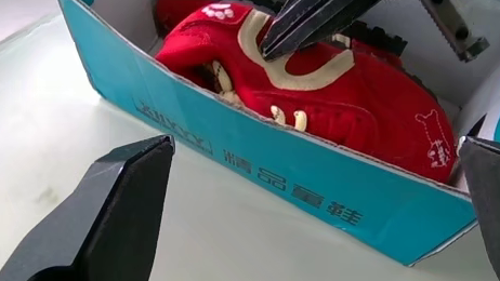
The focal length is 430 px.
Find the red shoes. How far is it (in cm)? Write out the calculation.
Location: (369, 102)
Edges: (171, 28), (452, 132)
Size in the image = sqrt((452 - 171)^2 + (132 - 28)^2) = 300 px
Real size: about 15.7 cm
Depth = focal length * real size / size in the image = 430 * 15.7 / 300 = 22.5 cm
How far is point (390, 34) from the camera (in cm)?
26.2
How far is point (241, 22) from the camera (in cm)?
21.7
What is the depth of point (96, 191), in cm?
7.0
